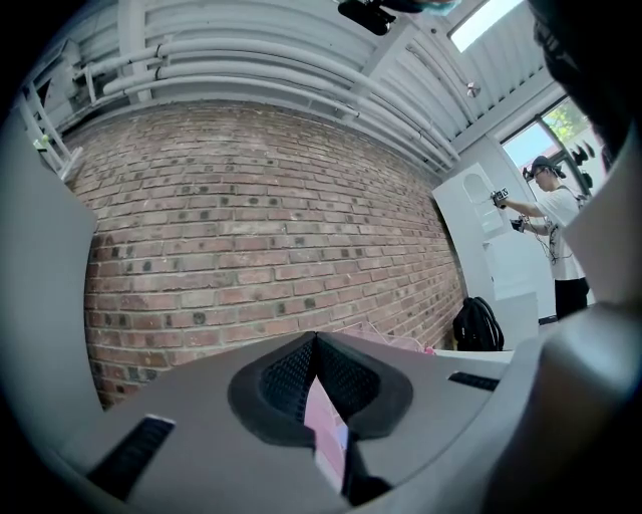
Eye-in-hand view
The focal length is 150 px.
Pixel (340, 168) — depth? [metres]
~0.835 m
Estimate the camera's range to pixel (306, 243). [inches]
~23.2 in
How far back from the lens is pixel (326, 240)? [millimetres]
~631 mm
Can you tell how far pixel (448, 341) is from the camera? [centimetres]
~80.3 cm
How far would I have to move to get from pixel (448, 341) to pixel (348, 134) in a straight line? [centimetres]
~180.1 cm
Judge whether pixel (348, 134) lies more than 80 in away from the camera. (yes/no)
No
